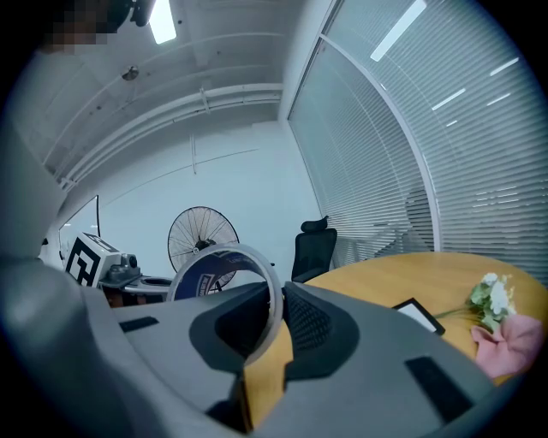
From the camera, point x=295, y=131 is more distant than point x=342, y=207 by 0.30 meters.
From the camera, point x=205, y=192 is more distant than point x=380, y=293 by 1.11 meters.
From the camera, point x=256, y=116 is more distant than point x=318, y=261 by 0.57 meters.
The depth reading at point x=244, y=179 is 1.51 meters.
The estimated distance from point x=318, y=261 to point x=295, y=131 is 1.45 meters.
